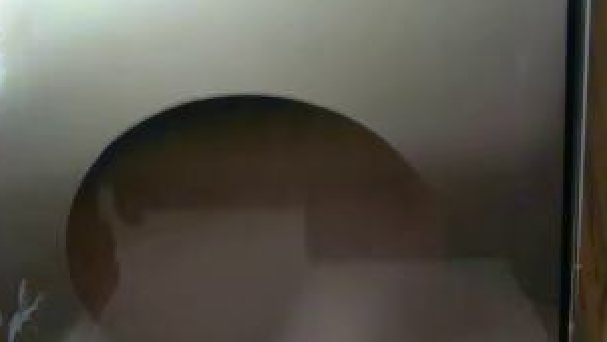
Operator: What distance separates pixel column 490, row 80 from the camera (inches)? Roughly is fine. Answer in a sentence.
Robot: Pixel column 490, row 80 appears at a camera distance of 3 inches.
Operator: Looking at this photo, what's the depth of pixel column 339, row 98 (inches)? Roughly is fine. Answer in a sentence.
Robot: Pixel column 339, row 98 appears at a camera distance of 3 inches.
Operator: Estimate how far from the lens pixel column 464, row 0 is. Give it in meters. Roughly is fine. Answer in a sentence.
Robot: The camera is separated from pixel column 464, row 0 by 0.07 meters.
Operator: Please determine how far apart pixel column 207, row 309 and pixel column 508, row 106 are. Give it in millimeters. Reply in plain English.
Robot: Straight-line distance, pixel column 207, row 309 to pixel column 508, row 106: 45 millimeters.
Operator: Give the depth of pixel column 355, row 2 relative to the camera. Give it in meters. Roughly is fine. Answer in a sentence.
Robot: Measured from the camera, pixel column 355, row 2 is 0.06 meters away.
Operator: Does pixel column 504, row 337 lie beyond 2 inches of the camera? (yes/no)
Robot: yes
